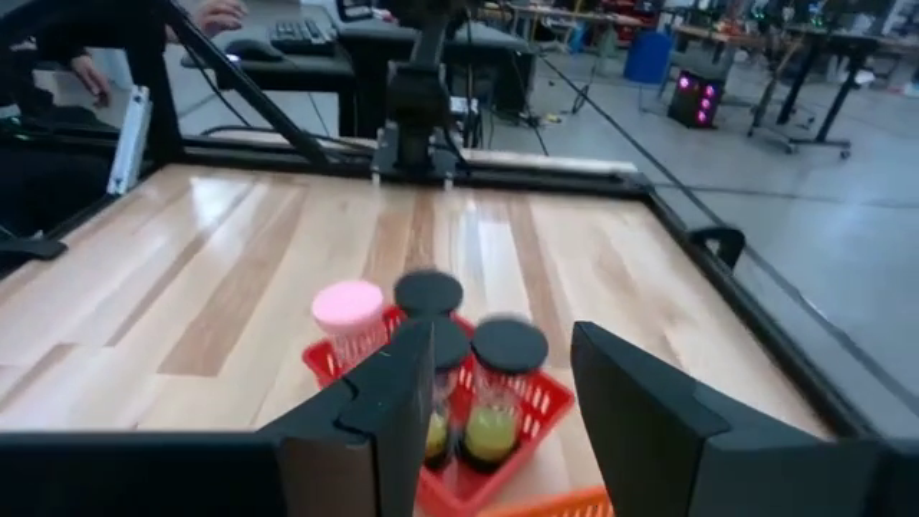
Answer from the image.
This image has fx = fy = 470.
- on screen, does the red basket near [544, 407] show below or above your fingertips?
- Below.
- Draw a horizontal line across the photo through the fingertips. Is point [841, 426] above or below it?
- Below.
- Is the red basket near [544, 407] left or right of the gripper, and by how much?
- 4.7 cm right.
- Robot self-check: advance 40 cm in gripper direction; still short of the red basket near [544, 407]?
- No.
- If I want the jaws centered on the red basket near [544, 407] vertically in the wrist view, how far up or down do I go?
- 14.9 cm down.
